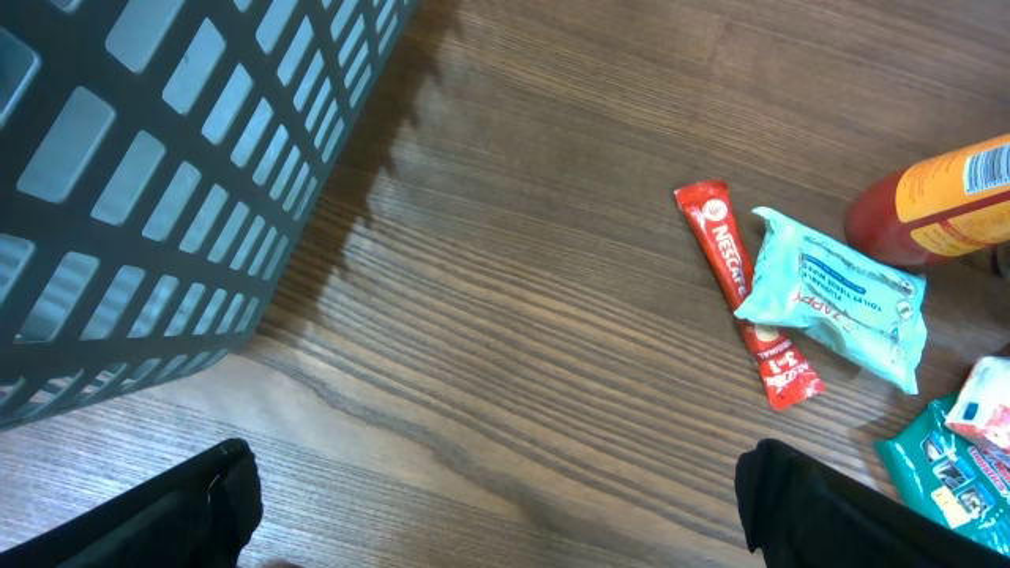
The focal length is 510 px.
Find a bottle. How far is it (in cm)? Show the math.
Position in the image: (931, 213)
Opposite edges: (920, 163), (950, 258)
Span in the image = √((950 - 920)² + (258 - 163)²) = 100 px
Physical span ≈ 5.8 cm
Depth = focal length × physical span / span in the image = 510 × 5.8 / 100 = 29.6 cm
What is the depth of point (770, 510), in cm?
8.9
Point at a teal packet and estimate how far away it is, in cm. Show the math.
Position in the image: (826, 291)
Opposite edges: (757, 264), (925, 340)
Span in the image = √((925 - 757)² + (340 - 264)²) = 184 px
Physical span ≈ 11.1 cm
Depth = focal length × physical span / span in the image = 510 × 11.1 / 184 = 30.8 cm
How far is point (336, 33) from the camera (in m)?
0.23
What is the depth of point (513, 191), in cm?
33.7
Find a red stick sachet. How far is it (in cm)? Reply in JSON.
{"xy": [791, 377], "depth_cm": 31.7}
